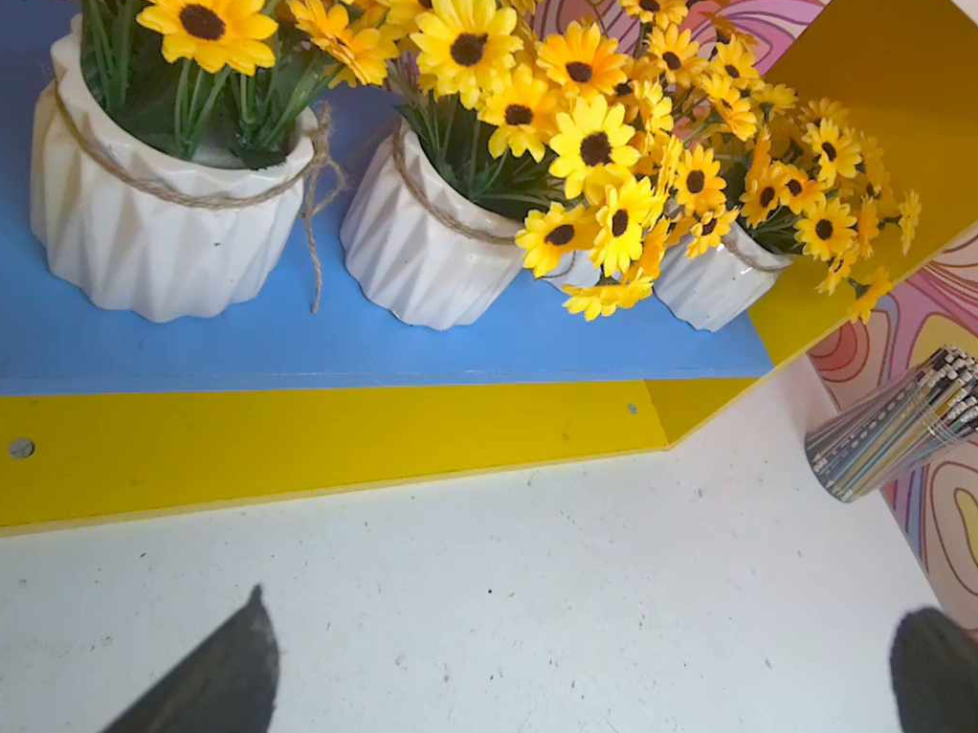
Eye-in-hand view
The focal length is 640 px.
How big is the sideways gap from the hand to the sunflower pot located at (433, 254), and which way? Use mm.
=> It comes to 67 mm to the left.
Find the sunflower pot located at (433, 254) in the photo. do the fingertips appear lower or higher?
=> The fingertips are lower in the photo.
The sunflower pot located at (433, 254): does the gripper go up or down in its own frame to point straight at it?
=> You'd move down.
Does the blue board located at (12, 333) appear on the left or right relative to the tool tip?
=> Left!
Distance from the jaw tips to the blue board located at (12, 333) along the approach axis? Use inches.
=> 5.2 in.
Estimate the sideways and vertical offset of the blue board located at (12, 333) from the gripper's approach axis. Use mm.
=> Move the gripper 200 mm to the left and 30 mm down.
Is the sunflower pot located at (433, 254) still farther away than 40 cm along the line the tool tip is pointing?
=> no
